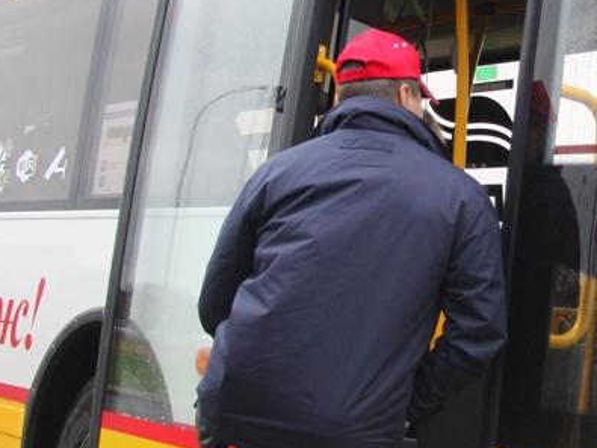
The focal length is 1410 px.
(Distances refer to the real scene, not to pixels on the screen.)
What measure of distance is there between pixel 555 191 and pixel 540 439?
0.57m

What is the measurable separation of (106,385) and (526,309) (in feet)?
6.46

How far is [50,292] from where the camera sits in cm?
557

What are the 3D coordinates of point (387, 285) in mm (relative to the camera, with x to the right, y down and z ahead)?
(200, 137, 3171)

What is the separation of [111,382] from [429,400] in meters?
1.80

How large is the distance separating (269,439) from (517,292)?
2.17 ft

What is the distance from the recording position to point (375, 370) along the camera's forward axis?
317 cm

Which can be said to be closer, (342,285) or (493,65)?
(342,285)

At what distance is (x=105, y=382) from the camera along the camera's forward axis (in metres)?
4.82

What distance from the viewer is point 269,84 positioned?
4290 millimetres

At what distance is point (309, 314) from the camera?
3154 mm

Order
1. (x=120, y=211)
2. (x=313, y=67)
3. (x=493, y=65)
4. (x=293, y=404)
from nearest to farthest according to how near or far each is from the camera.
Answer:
1. (x=293, y=404)
2. (x=313, y=67)
3. (x=120, y=211)
4. (x=493, y=65)

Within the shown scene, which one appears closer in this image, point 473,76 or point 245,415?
point 245,415

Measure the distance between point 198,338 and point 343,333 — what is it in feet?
4.20

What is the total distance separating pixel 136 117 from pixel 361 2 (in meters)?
2.07

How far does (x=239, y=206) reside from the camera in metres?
3.45

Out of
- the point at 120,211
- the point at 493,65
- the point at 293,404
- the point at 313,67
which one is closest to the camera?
the point at 293,404

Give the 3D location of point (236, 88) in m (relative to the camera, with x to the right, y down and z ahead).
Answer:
(-0.19, -0.43, 4.49)

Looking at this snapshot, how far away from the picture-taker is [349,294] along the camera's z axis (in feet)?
10.4

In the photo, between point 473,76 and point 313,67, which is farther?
point 473,76

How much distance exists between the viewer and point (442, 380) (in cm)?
321

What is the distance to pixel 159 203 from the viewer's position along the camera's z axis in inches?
187

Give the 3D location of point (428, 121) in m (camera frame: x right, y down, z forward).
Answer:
(0.33, -0.26, 3.60)
